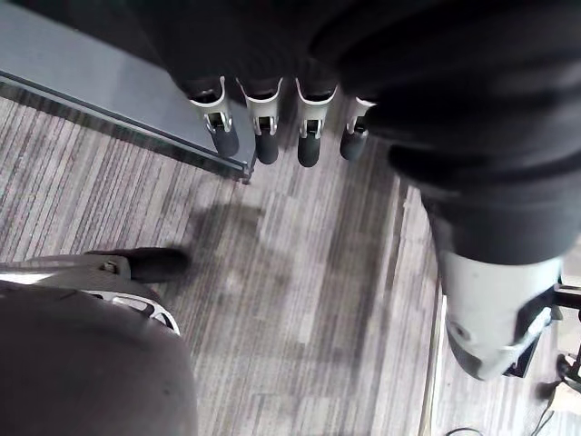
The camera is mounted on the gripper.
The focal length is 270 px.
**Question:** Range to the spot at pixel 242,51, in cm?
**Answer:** 7.2cm

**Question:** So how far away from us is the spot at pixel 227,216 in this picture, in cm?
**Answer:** 60.6cm

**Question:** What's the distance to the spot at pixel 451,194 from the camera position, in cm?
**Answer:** 6.9cm

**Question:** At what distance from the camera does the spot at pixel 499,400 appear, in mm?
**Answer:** 934mm

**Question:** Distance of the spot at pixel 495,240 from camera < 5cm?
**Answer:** no

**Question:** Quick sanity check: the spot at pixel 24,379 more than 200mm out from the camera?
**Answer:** no

